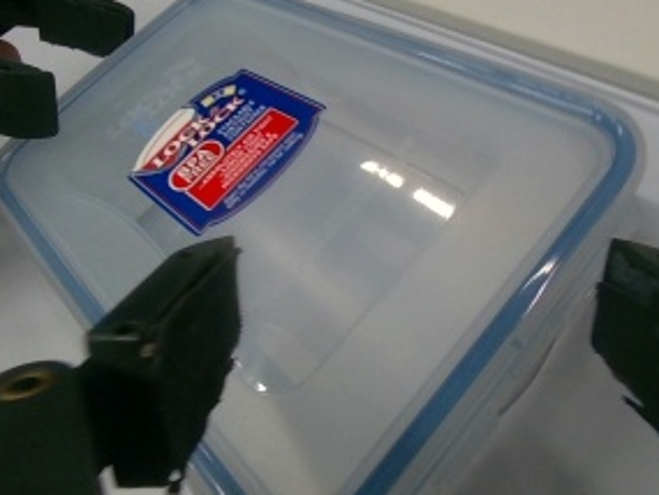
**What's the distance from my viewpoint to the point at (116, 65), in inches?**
8.2 in

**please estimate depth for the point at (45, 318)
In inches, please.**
9.7 in

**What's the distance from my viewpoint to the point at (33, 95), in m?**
0.166 m

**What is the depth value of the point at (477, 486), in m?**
0.144 m

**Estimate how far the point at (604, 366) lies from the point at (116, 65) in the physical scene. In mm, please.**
211 mm

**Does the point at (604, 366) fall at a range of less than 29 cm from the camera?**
Yes

